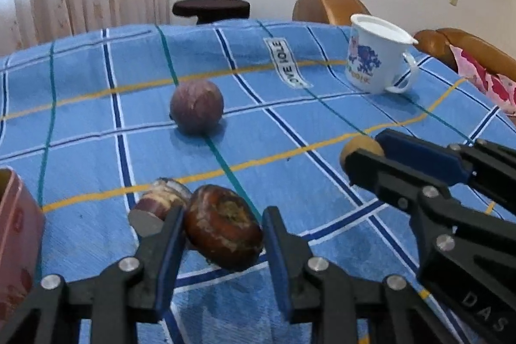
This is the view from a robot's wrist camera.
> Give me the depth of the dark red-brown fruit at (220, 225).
about 4 in
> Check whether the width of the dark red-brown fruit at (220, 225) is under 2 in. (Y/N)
Y
